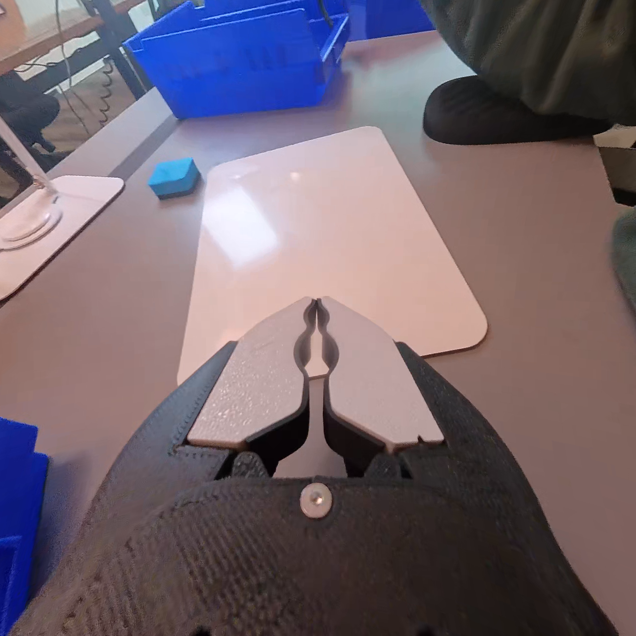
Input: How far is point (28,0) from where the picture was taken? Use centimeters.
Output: 314.2 cm
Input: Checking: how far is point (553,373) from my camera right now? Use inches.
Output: 6.4 in
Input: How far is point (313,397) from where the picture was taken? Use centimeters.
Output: 18.1 cm
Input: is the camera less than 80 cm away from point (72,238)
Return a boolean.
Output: true
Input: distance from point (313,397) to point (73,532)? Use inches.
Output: 6.6 in
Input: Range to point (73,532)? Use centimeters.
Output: 16.3 cm
